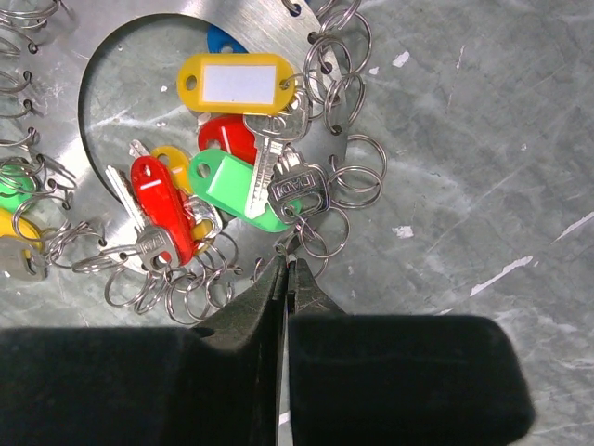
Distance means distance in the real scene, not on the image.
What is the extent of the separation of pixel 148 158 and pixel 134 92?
2.8 cm

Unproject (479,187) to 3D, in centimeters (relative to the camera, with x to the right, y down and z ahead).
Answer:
(7.3, -1.4, 15.2)

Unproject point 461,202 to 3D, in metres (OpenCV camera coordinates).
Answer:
(0.067, -0.008, 0.154)

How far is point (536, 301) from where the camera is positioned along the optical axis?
6.48 inches

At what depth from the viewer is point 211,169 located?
0.489 ft

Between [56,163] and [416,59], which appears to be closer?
[416,59]

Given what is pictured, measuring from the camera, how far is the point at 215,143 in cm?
15.3

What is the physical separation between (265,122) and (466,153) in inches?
3.25

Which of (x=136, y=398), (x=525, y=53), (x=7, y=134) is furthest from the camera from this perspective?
(x=7, y=134)

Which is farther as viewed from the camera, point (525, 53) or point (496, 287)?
point (496, 287)

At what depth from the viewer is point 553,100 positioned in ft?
0.46

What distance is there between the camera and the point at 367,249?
16.3 centimetres

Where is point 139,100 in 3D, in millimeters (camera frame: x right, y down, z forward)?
(-69, -50, 152)

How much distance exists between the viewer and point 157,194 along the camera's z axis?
0.15 meters

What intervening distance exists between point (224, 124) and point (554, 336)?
6.99 inches

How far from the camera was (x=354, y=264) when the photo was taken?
16.6 cm

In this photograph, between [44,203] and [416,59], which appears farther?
[44,203]

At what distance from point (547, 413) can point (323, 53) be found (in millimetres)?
202

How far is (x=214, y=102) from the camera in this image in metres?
0.14

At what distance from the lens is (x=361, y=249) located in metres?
0.16

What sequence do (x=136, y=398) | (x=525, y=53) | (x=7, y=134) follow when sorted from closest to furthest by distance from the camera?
1. (x=136, y=398)
2. (x=525, y=53)
3. (x=7, y=134)

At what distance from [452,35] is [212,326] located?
0.13 m

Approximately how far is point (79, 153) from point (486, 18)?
0.576 ft
